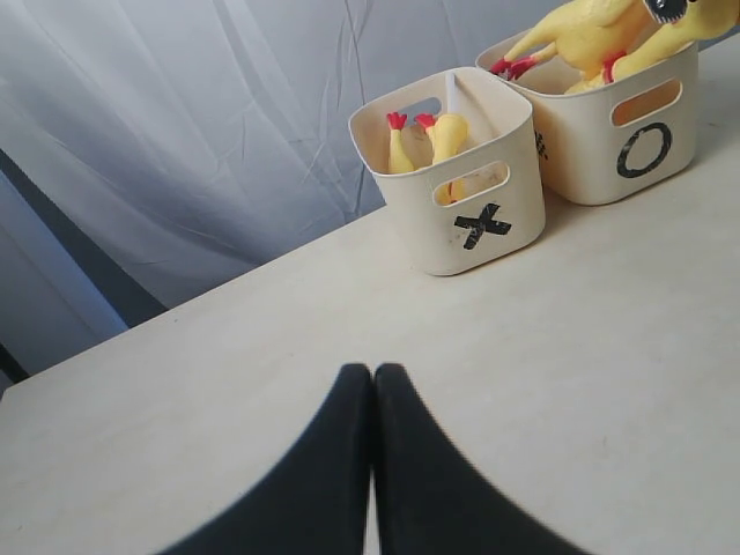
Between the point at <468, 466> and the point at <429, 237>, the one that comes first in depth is the point at <468, 466>.
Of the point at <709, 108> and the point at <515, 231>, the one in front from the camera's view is the point at <515, 231>.
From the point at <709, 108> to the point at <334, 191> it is 55 cm.
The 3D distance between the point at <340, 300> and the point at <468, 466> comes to 60 cm.
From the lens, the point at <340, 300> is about 68 cm away.
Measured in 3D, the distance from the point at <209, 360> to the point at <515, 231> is 38 cm.
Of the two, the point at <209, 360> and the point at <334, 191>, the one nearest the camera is the point at <209, 360>.
